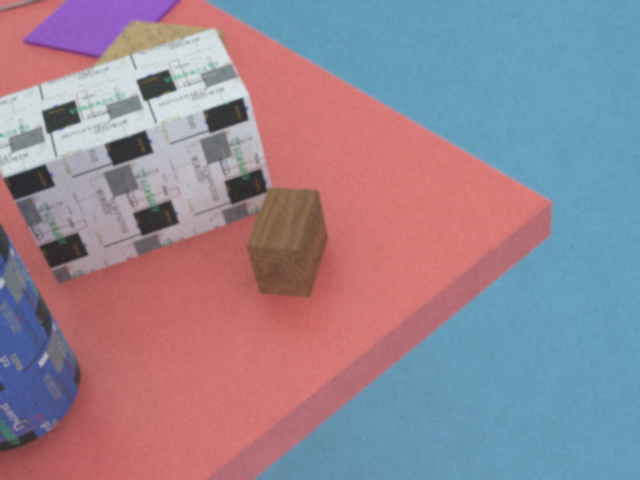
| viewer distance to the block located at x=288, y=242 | 45.9 cm |
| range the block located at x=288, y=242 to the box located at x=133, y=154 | 9.1 cm |
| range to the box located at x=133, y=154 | 47.3 cm |
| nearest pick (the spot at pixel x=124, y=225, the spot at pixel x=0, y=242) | the spot at pixel x=0, y=242 |
